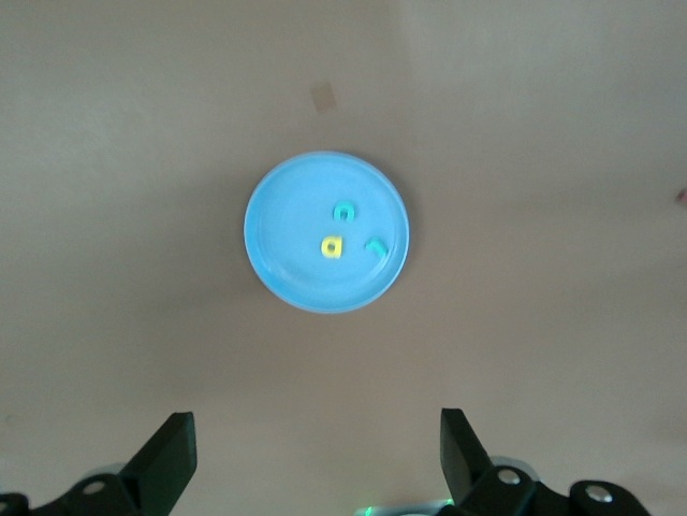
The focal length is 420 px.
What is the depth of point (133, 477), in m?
0.11
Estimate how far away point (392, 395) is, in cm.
60.6
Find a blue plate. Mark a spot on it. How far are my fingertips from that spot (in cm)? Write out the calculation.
Where the fingertips would meet: pixel (320, 420), depth ≈ 16.4 cm
Blue plate: pixel (327, 230), depth ≈ 51.6 cm
Forward = object depth − fingertip depth = 51.6 − 16.4 = 35.2 cm
Right of the fingertips ≈ -1.3 cm
Down from the fingertips ≈ -10.2 cm
Distance = √(forward² + right² + down²) = √(35.2² + (-1.3)² + (-10.2)²) = 36.7 cm
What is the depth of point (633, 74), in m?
0.45
